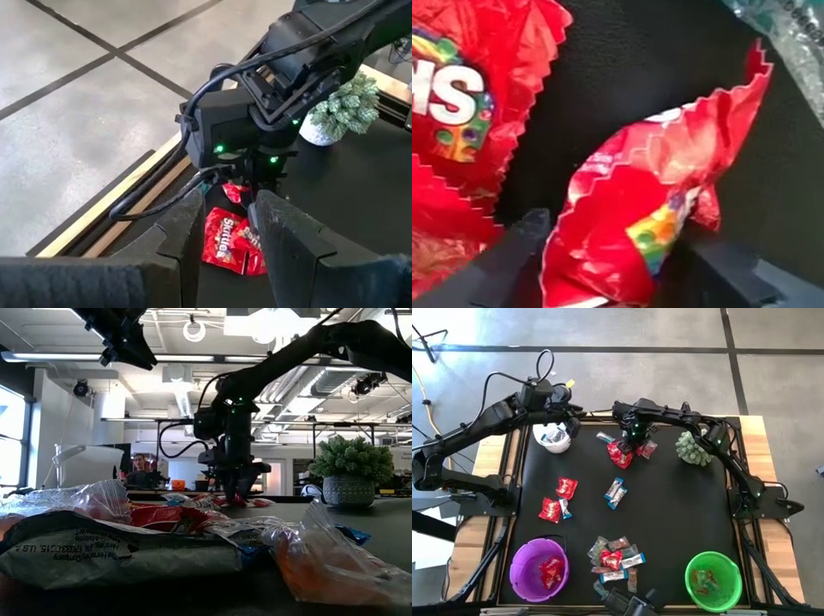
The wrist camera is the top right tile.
### Could you estimate how far the small red packet near [644, 224] is from the fingertips of the gripper? No need to be exact. Write numbers in words.
three centimetres

